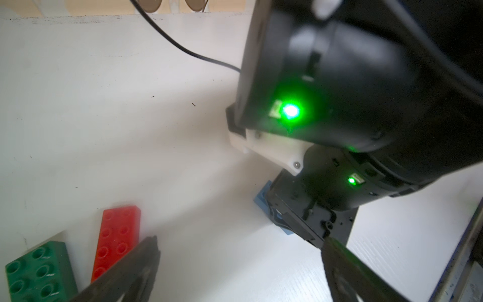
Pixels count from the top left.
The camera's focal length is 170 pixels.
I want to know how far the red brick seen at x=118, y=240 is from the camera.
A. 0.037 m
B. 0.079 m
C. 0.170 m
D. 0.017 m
C

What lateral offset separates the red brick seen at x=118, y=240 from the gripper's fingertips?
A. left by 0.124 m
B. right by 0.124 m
A

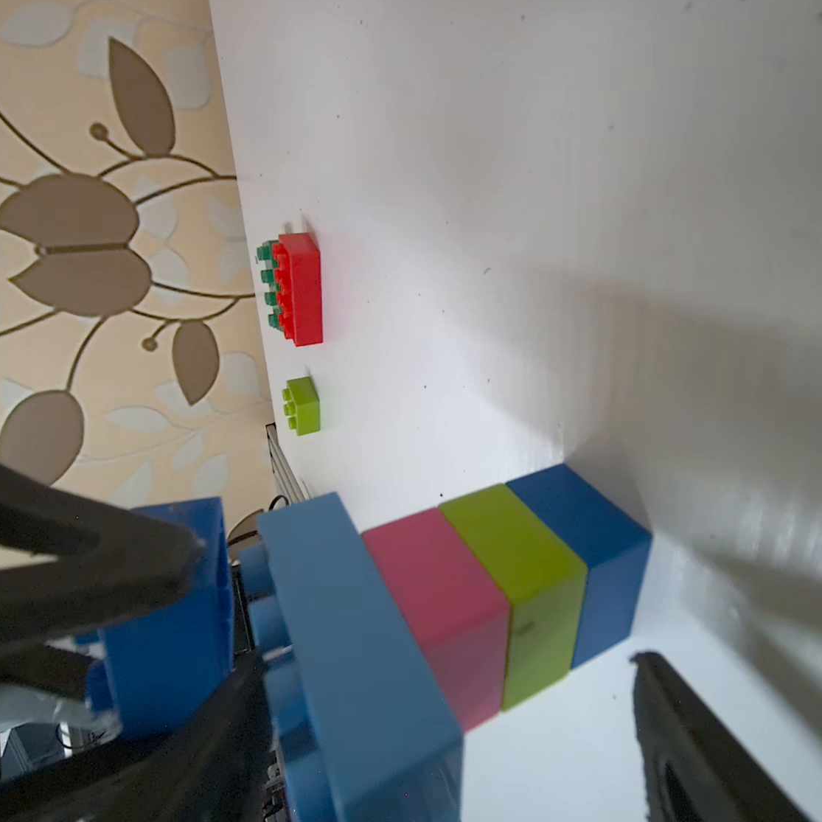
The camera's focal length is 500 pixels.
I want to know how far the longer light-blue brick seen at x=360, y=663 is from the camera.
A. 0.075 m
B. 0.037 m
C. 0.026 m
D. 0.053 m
A

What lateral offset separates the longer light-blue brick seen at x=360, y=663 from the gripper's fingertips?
left by 0.012 m

